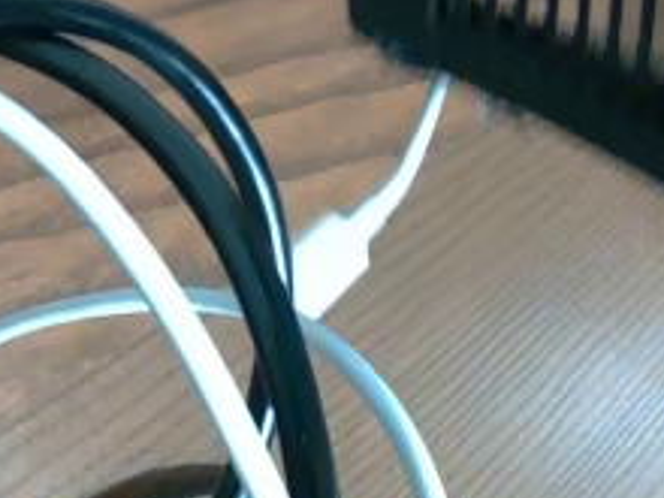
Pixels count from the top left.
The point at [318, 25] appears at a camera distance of 26 centimeters.
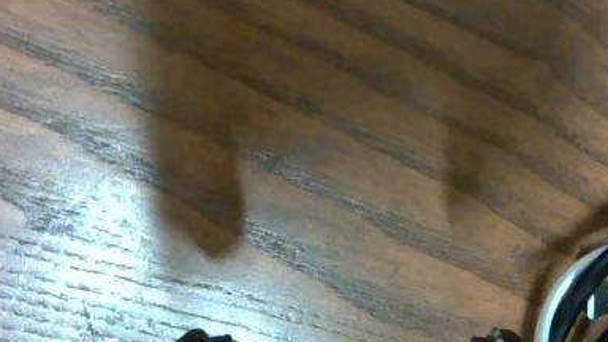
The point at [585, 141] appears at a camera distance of 12 centimeters.
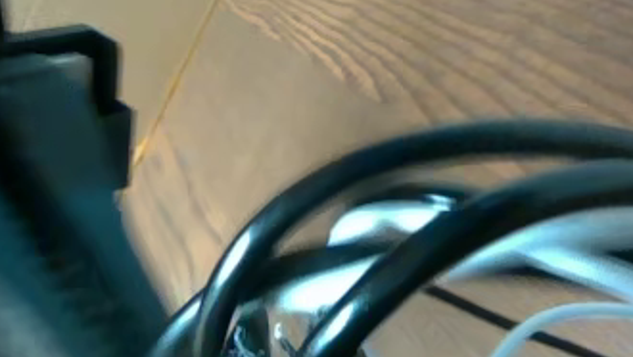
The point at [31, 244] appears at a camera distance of 10 centimeters.
